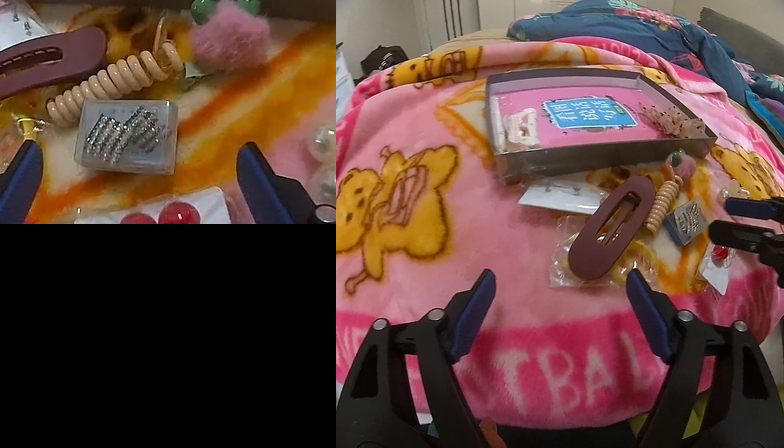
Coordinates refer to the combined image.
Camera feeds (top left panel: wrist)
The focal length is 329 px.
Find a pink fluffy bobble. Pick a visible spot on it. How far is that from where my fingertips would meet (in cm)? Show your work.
Where the fingertips would meet: at (142, 154), depth ≈ 12.9 cm
Pink fluffy bobble: at (228, 39), depth ≈ 15.2 cm
Ahead = object depth - fingertip depth = 15.2 - 12.9 = 2.3 cm
Right of the fingertips ≈ 4.1 cm
Down from the fingertips ≈ -4.8 cm
Distance = √(ahead² + right² + down²) = √(2.3² + 4.1² + (-4.8)²) = 6.7 cm
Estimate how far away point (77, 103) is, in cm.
16.7
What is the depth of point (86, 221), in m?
0.139
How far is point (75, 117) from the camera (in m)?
0.170
